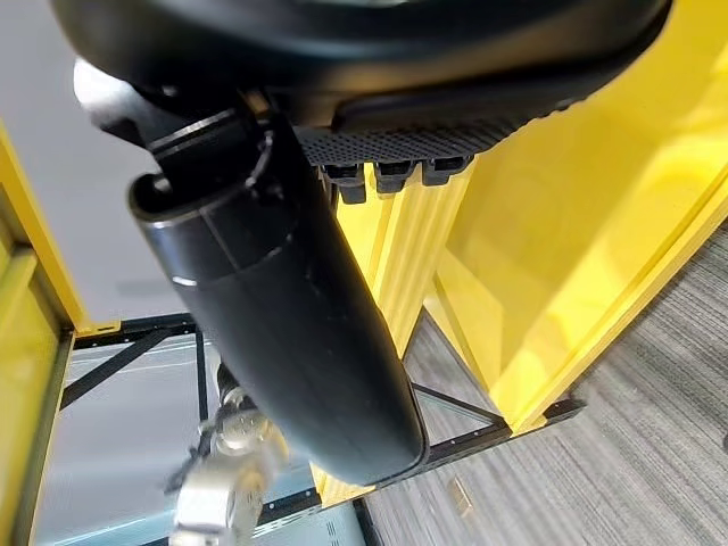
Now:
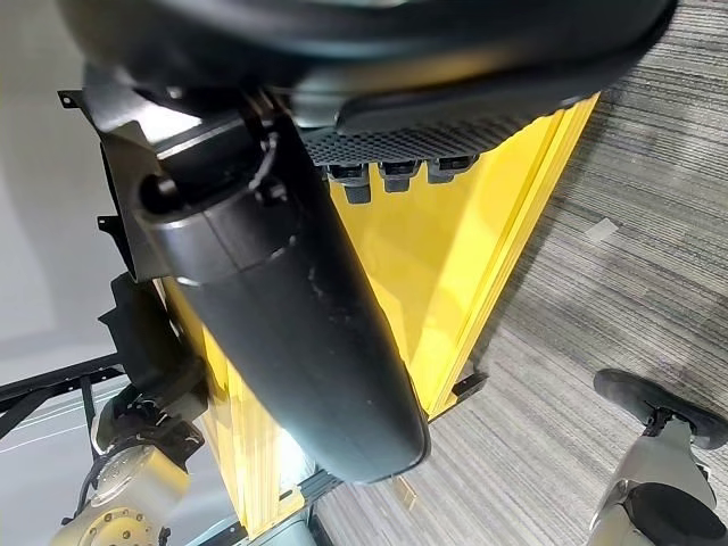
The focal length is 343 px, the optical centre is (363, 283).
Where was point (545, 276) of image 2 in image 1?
[687, 307]
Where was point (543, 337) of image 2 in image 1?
[668, 375]
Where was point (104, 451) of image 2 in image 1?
[223, 401]
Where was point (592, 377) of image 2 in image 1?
[722, 433]
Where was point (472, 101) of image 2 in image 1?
on the gripper
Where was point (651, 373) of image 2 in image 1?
out of view
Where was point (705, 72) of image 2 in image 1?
out of view
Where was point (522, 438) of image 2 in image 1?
[614, 480]
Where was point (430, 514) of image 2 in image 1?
[484, 528]
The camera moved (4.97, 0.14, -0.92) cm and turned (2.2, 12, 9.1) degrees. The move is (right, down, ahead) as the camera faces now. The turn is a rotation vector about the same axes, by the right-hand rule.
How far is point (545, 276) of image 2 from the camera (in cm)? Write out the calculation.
In image 1: (687, 307)
Lens distortion: small
Without the rotation = (687, 307) rotated by (-2.2, -12, -9.1) degrees = (573, 277)
Shift in x = 573 - 545 = 28 px
Pixels from centre = 573 - 363 = 210 px
Depth = (focal length × move right - pixels from centre × move ahead) / shift = (343 × 4.97 - 210 × (-0.92)) / 28 = (1704.71 - (-193.2)) / 28 = 1897.91 / 28 = 67.8 cm
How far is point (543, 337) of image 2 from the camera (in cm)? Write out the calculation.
In image 1: (668, 375)
Lens distortion: small
Without the rotation = (668, 375) rotated by (-2.2, -12, -9.1) degrees = (570, 337)
Shift in x = 570 - 543 = 27 px
Pixels from centre = 570 - 363 = 207 px
Depth = (focal length × move right - pixels from centre × move ahead) / shift = (343 × 4.97 - 207 × (-0.92)) / 27 = (1704.71 - (-190.44)) / 27 = 1895.15 / 27 = 70.2 cm
